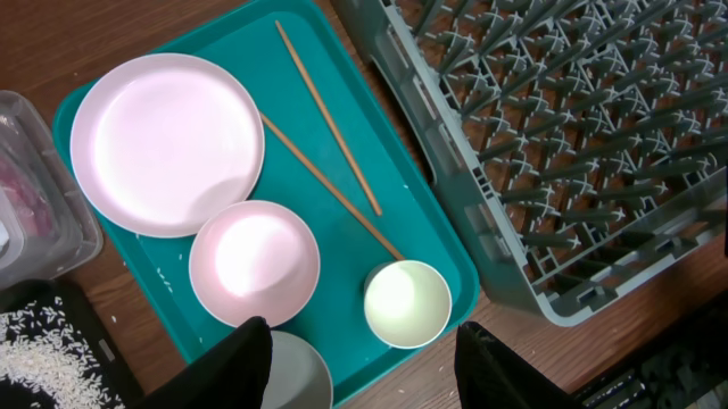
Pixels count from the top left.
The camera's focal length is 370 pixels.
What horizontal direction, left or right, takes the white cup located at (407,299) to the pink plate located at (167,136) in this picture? left
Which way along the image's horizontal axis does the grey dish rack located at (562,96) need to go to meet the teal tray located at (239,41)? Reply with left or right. left
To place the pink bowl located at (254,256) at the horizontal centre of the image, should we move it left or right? right
